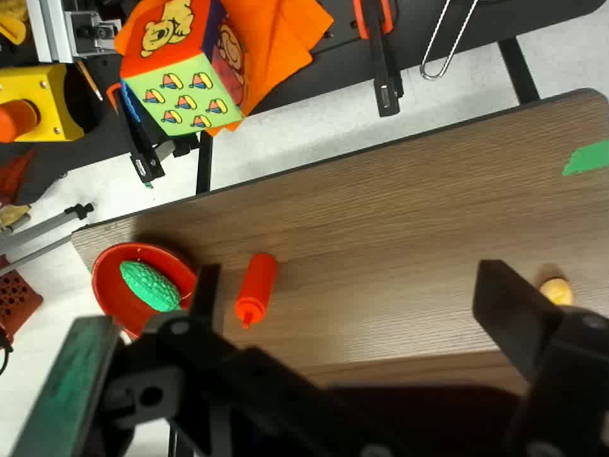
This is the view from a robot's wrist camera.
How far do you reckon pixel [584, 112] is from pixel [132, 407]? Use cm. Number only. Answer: 46.5
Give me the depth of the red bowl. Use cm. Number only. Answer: 59.6
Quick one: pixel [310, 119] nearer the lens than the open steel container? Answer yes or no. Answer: no open steel container visible
